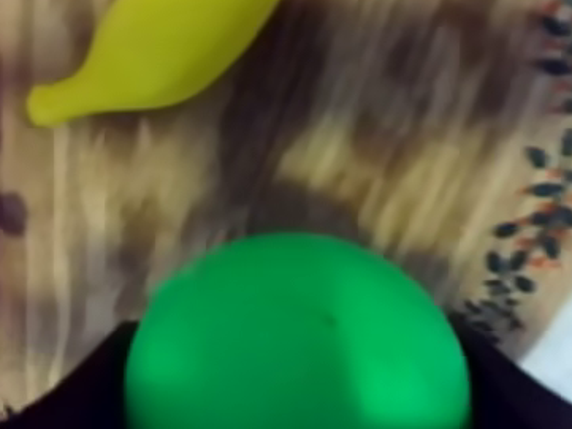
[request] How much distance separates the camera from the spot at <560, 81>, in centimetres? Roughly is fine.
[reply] 17 centimetres.
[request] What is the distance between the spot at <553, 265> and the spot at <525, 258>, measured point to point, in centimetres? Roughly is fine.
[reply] 1 centimetre.
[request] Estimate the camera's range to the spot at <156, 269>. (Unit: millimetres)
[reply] 203 millimetres.
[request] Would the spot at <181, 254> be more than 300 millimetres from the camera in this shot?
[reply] No.
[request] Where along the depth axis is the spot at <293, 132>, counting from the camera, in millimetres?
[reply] 184 millimetres.
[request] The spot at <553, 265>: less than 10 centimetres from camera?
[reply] No.
